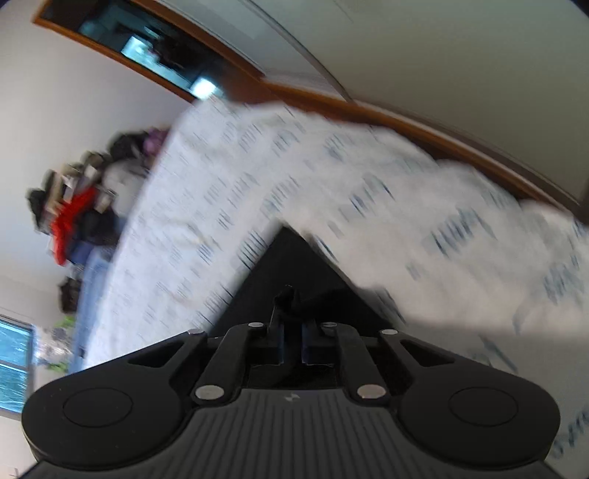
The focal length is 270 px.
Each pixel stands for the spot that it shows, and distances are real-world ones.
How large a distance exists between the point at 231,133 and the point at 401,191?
267 mm

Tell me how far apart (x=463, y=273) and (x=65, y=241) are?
2.325 metres

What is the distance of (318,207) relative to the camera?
0.206 metres

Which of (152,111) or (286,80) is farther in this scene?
(152,111)

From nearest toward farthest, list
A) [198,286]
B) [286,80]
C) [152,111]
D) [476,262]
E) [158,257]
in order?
[476,262]
[198,286]
[158,257]
[286,80]
[152,111]

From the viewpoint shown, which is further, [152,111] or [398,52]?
[152,111]

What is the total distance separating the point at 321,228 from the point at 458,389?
0.156 m

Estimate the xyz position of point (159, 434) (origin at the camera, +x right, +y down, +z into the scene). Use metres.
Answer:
(-0.027, 0.038, 0.042)

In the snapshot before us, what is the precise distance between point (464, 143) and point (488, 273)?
54.6 centimetres

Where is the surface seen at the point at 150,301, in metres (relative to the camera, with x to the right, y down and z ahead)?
(-0.241, 0.089, 0.416)

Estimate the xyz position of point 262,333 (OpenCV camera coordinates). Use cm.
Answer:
(-1.1, 3.0, 9.2)

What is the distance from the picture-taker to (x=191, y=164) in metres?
0.430

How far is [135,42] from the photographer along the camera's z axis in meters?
2.412

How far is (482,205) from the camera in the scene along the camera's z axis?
0.467ft

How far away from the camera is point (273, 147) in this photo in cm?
27.2

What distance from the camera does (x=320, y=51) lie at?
0.568 m

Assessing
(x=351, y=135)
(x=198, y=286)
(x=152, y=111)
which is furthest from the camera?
(x=152, y=111)

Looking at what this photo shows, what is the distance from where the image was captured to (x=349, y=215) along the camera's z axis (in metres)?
0.187

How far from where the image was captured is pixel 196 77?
3.020 metres

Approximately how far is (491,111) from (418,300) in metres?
0.393

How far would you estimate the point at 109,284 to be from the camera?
0.714 meters

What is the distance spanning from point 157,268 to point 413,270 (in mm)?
410

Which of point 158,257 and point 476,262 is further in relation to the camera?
point 158,257
